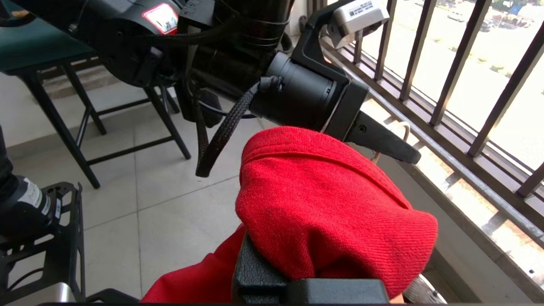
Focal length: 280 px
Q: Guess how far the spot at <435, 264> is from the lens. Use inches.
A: 32.3in.
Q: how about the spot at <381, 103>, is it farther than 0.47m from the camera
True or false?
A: True.
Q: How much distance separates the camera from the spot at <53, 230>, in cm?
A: 48.8cm.
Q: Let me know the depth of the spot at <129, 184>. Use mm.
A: 1225mm.
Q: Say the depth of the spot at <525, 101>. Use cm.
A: 58.1cm.
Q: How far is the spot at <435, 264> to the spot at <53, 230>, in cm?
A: 94.5cm.
